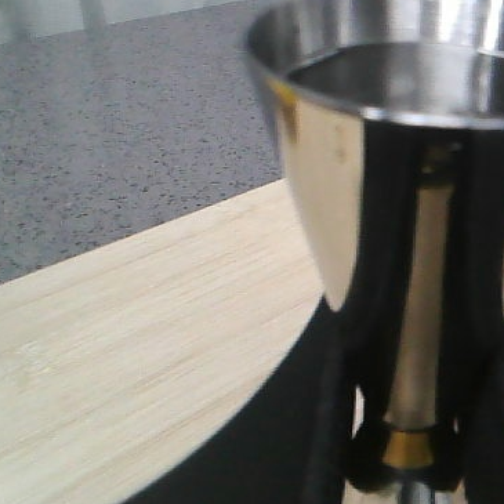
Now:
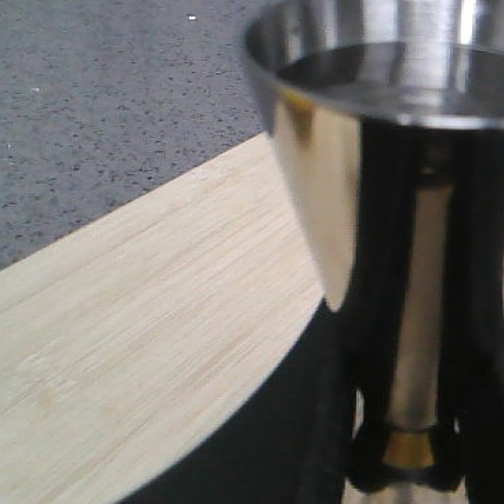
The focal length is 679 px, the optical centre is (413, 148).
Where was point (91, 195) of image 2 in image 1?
[147, 214]
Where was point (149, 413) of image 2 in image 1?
[94, 408]
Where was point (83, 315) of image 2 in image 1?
[81, 317]
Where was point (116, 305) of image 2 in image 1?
[109, 313]
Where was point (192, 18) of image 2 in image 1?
hidden
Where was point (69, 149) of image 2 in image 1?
[146, 173]
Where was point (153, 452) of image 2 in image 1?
[83, 440]
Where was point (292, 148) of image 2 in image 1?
moved
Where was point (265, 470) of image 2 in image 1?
on the gripper
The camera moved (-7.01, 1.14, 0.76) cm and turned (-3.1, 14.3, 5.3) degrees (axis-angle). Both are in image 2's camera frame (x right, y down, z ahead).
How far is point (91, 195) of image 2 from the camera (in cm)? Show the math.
Same point in image 1: (147, 214)
Lens distortion: small
Corrected for the turn = (147, 214) rotated by (3.1, -14.3, -5.3) degrees = (-65, 220)
Shift in x = -65 − 91 = -156 px
Pixels from centre = -65 − 413 = -478 px
Depth = (focal length × move right − pixels from centre × move ahead) ÷ shift = (679 × (-7.01) − (-478) × 0.76) ÷ (-156) = (-4759.79 − (-363.28)) ÷ (-156) = -4396.51 ÷ (-156) = 28.2 cm
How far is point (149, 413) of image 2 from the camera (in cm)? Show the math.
Same point in image 1: (94, 408)
Lens distortion: small
Corrected for the turn = (94, 408) rotated by (3.1, -14.3, -5.3) degrees = (-105, 446)
Shift in x = -105 − 149 = -254 px
Pixels from centre = -105 − 413 = -518 px
Depth = (focal length × move right − pixels from centre × move ahead) ÷ shift = (679 × (-7.01) − (-518) × 0.76) ÷ (-254) = (-4759.79 − (-393.68)) ÷ (-254) = -4366.11 ÷ (-254) = 17.2 cm
